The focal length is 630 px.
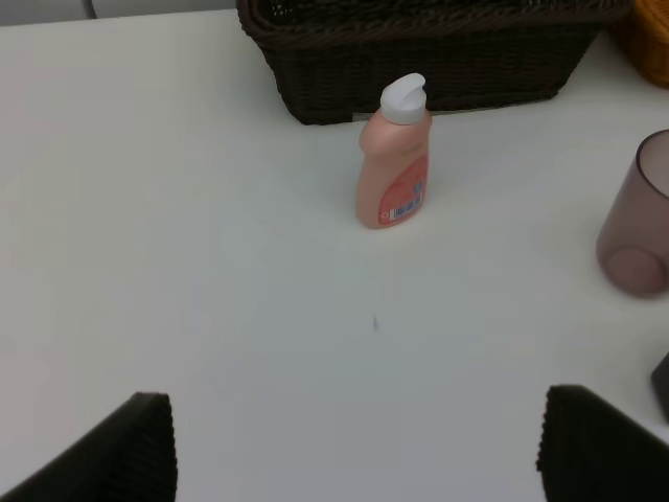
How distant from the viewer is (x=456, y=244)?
482 mm

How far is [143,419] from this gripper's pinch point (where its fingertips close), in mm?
40

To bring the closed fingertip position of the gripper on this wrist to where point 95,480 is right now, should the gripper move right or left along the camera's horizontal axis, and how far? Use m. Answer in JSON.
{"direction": "left", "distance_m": 0.038}

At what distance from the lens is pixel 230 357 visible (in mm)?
420

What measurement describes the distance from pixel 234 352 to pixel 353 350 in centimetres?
7.9

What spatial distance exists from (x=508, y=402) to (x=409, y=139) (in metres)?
0.18

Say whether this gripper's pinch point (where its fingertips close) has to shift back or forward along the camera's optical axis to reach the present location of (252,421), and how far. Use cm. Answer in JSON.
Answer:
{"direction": "forward", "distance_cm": 26.8}

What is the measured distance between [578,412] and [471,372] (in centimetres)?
31.6

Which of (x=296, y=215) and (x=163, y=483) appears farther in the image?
(x=296, y=215)

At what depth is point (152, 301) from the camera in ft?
1.47

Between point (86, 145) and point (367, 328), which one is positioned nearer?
point (367, 328)

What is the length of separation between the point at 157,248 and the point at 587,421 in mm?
415

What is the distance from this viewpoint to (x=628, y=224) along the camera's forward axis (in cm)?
40.8

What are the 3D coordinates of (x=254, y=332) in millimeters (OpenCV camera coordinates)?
(-58, 53, 432)

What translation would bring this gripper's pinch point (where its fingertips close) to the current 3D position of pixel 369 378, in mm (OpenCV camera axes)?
(16, 50, 287)

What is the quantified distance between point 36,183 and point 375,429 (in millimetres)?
338

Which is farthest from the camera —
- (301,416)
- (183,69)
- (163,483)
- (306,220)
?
(183,69)

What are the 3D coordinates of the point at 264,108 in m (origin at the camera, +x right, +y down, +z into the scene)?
(-0.069, -0.134, 0.582)

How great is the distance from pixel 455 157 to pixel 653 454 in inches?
18.36

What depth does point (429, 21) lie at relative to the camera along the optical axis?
0.46 m

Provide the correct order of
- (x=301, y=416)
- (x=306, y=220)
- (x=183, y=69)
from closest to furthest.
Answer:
(x=301, y=416)
(x=306, y=220)
(x=183, y=69)

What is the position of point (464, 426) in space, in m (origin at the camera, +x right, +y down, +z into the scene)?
(0.076, 0.105, 0.392)

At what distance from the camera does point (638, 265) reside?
41.8 centimetres

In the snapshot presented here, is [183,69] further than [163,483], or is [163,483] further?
[183,69]

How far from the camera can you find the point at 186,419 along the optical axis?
0.39 meters

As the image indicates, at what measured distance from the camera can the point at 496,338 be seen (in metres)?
0.43

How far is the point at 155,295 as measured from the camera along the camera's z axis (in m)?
0.45
